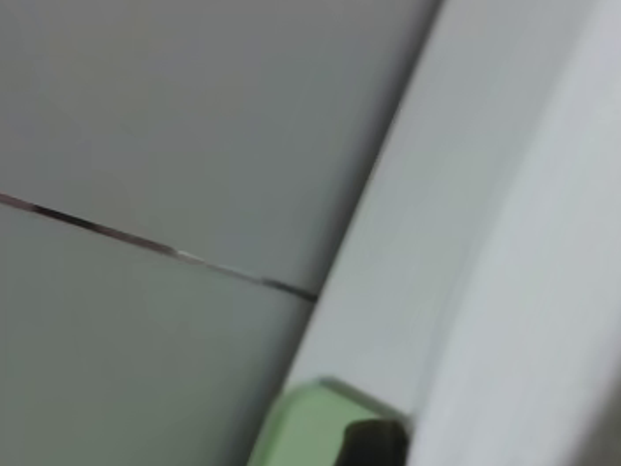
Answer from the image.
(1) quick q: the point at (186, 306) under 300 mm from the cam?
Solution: Nope
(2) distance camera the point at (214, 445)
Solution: 69.1 cm
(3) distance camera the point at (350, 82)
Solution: 63.8 cm
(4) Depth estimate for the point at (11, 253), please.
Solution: 57.4 cm
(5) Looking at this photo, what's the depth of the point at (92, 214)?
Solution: 59.2 cm
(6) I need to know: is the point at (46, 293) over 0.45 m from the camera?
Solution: Yep
